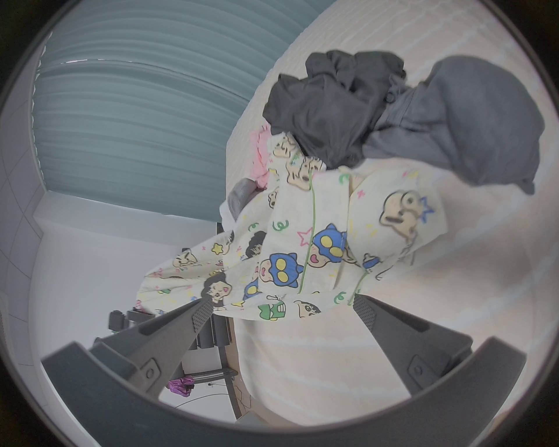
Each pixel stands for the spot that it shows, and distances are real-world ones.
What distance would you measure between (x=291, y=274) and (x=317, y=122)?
217 mm

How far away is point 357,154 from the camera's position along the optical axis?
0.608 feet

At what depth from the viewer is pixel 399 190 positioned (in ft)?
0.361

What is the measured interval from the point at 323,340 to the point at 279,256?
15.6 centimetres

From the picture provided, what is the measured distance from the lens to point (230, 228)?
306mm

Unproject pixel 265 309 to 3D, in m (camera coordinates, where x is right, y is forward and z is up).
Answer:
(-0.023, 0.236, -0.147)

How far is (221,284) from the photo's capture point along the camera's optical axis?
0.645 feet

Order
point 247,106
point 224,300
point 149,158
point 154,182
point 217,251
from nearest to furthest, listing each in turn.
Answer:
1. point 224,300
2. point 217,251
3. point 247,106
4. point 149,158
5. point 154,182

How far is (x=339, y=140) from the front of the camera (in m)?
0.183

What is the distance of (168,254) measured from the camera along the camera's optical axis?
1.678 meters

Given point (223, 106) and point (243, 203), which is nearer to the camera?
point (243, 203)

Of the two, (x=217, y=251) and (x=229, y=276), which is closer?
(x=229, y=276)

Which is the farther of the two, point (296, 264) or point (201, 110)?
point (201, 110)

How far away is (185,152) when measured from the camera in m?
1.260

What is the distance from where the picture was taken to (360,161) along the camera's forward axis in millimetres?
200

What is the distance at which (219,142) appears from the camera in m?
1.301

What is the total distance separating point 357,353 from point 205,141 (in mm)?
1662

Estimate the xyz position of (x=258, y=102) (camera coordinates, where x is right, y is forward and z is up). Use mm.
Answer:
(-114, 674, 652)

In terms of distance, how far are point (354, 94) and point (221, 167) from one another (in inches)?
64.51

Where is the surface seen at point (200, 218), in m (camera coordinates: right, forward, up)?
(-1.144, 2.042, 0.082)

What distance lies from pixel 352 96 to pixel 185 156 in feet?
5.364

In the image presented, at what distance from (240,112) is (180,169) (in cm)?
86.5

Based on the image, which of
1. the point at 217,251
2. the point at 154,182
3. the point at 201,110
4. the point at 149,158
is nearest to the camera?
the point at 217,251
